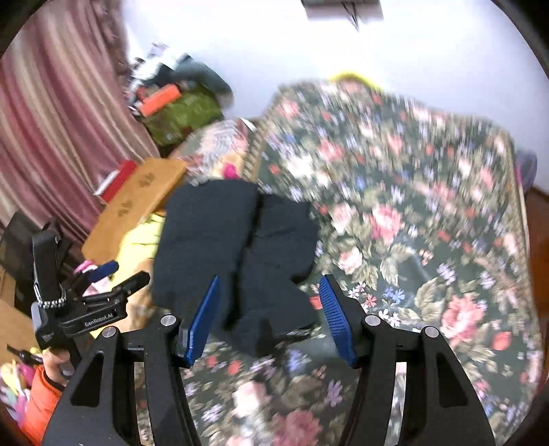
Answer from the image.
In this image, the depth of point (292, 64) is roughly 102.5 cm.
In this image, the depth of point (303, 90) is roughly 49.9 cm.
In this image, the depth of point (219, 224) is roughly 36.0 cm.
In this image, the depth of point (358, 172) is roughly 33.8 cm.
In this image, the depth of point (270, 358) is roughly 22.4 cm.
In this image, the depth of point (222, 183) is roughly 41.9 cm.
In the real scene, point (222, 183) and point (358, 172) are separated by 26.4 cm, point to point.
